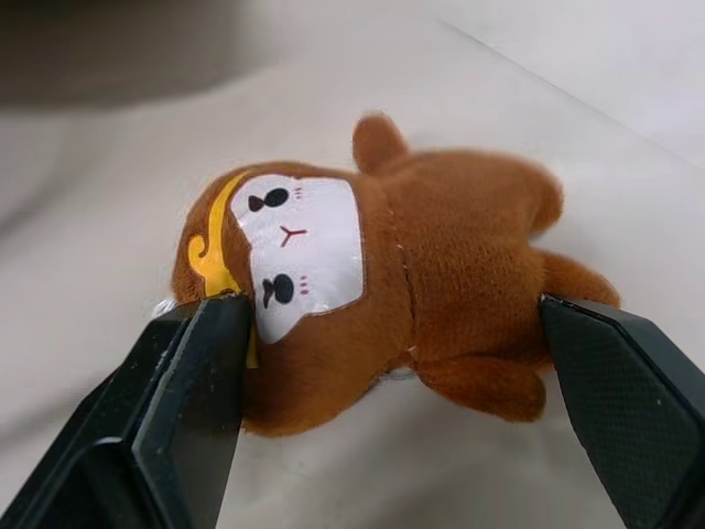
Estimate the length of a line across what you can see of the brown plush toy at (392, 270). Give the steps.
True size ≈ 10.3 cm
Endpoints: (171, 284), (575, 260)
Size in the image = √((575 - 171)² + (284 - 260)²) = 405 px
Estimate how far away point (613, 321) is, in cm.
7.5
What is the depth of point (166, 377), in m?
0.062
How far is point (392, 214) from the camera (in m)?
0.098
